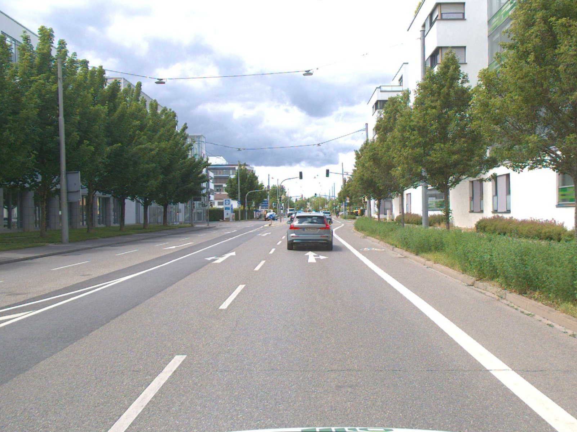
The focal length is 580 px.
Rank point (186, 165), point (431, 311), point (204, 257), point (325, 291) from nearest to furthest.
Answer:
point (431, 311), point (325, 291), point (204, 257), point (186, 165)

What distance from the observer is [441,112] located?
21.8m

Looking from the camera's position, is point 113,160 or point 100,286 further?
point 113,160

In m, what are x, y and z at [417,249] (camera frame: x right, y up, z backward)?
(4.35, -1.09, -19.52)

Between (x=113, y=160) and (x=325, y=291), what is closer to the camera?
(x=325, y=291)

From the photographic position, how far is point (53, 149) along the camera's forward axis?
3302 cm

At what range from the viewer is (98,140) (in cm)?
3599

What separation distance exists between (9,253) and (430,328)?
21628 millimetres

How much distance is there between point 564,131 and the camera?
39.0 feet

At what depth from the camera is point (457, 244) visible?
48.2 ft

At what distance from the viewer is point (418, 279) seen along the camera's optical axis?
12672mm

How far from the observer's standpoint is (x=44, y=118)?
3516 centimetres

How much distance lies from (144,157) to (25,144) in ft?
49.5

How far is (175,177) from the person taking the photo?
59200mm

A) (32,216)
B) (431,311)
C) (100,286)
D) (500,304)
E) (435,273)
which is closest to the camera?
(431,311)

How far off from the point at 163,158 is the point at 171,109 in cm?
852

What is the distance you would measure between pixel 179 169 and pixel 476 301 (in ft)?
158

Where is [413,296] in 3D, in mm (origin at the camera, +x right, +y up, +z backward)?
(2242, -1368, -10320)

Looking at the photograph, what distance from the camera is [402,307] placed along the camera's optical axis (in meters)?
9.14

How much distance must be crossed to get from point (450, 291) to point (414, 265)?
16.8ft

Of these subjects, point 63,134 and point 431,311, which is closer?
point 431,311

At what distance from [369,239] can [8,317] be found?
2127cm

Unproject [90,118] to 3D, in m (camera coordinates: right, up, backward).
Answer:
(-11.95, 5.62, -35.77)
